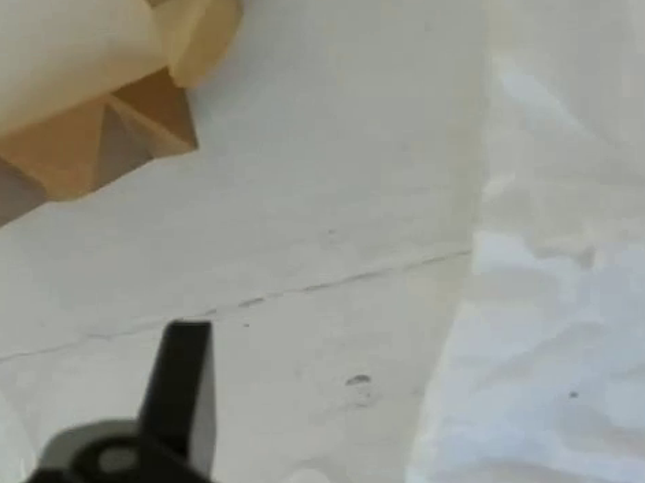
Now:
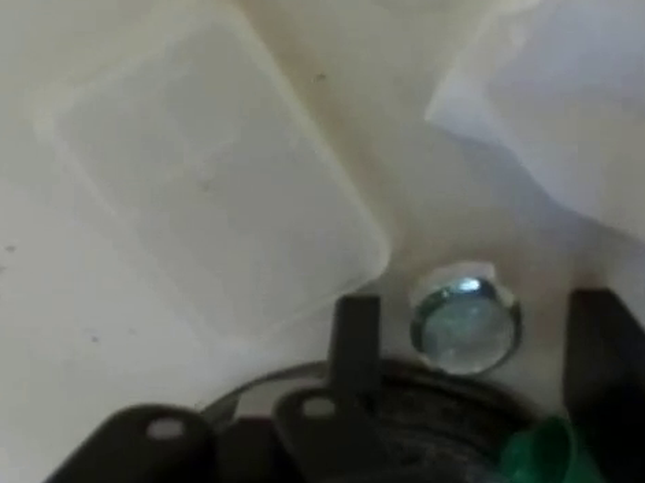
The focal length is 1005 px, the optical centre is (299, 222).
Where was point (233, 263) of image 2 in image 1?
out of view
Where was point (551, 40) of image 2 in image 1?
[449, 448]
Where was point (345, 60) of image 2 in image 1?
[354, 478]
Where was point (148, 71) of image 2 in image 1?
out of view
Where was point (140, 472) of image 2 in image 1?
on the gripper
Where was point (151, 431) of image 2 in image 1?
on the gripper
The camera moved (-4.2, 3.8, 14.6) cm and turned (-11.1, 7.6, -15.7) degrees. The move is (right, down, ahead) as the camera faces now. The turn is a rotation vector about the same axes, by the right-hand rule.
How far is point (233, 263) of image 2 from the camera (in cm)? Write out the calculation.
Same point in image 1: out of view, so can't triangulate
Depth ≈ 16.7 cm
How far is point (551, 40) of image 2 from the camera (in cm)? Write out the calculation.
Same point in image 1: (449, 448)
Lens distortion: small
Without the rotation = (449, 448) rotated by (11.1, -7.6, 15.7) degrees = (275, 264)
Shift in x = 275 - 551 = -276 px
Pixels from centre = 275 - 299 = -24 px
Depth = (focal length × move right - pixels from centre × move ahead) / shift = (1005 × (-4.2) - (-24) × 14.6) / (-276) = (-4221 - (-350.4)) / (-276) = -3870.6 / (-276) = 14.0 cm
